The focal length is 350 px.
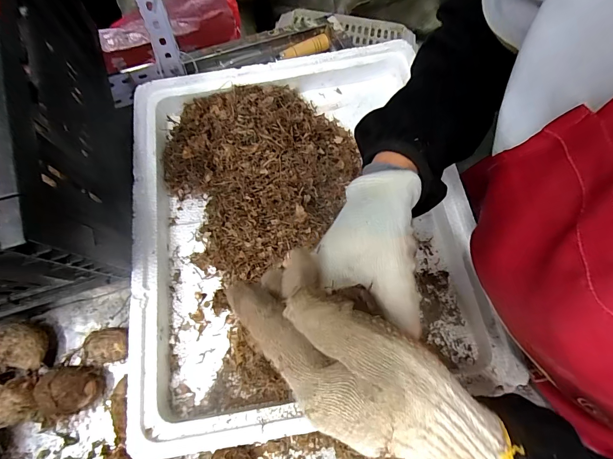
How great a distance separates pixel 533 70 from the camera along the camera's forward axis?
21.9 centimetres

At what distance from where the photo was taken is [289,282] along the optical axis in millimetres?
219

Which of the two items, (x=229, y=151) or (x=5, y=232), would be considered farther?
(x=229, y=151)

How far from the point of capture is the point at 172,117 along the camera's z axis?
46.5 centimetres

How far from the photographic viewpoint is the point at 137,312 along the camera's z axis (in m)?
0.355

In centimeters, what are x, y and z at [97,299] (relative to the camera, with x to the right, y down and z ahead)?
(-25.1, 8.3, 41.4)

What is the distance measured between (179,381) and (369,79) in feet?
1.462

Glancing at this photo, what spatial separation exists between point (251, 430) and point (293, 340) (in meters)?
0.177

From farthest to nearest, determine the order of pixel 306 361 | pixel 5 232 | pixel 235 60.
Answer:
pixel 235 60 → pixel 5 232 → pixel 306 361

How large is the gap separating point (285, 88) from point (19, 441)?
0.502 metres

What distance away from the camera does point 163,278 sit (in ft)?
1.324

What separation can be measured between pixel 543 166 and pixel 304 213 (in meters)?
0.225

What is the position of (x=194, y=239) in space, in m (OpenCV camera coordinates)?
(-0.137, 0.012, 0.421)

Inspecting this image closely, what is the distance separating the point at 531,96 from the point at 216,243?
0.330m

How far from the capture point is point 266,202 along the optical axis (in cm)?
39.0

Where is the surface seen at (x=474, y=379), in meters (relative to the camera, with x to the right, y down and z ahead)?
(0.159, 0.143, 0.337)

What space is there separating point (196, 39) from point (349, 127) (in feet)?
1.557

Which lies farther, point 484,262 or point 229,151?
point 229,151

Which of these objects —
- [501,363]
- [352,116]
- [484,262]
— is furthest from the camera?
[352,116]

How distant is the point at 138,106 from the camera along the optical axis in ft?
1.474

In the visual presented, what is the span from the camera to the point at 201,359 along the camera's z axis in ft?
1.229

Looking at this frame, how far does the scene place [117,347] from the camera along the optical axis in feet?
1.206
